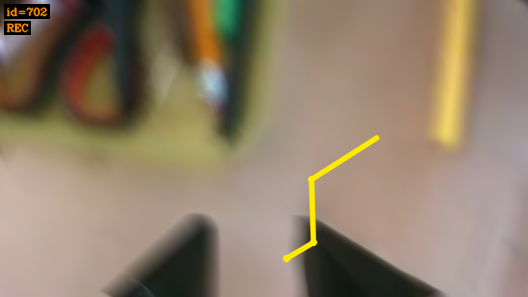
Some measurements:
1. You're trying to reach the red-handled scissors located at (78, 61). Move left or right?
Should be left.
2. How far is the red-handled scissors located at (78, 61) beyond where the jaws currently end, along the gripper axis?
Close to 10.4 cm.
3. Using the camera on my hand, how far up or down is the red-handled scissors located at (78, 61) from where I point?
Around 2.8 cm up, I think.
